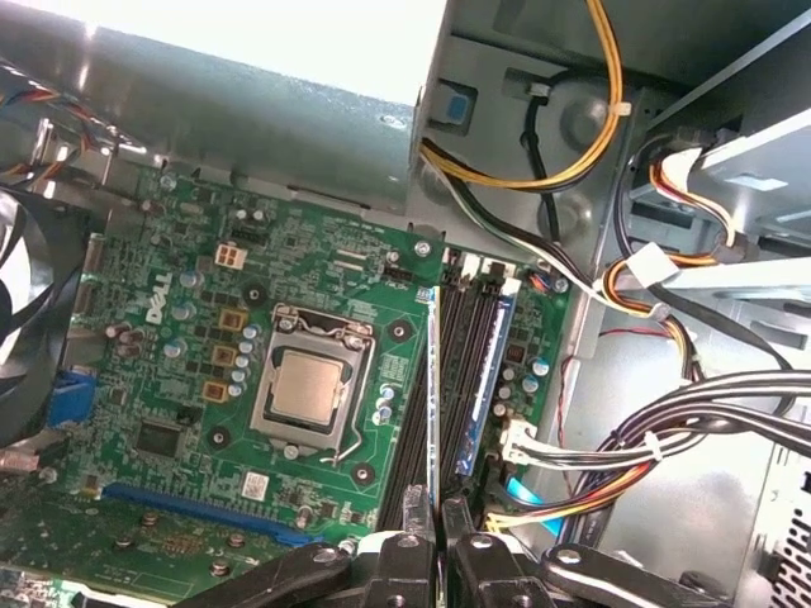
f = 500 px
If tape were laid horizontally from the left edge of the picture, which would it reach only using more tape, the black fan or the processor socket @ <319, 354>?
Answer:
the processor socket
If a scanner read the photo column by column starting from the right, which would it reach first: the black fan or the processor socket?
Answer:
the processor socket
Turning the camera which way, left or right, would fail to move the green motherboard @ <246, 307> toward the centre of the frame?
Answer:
right
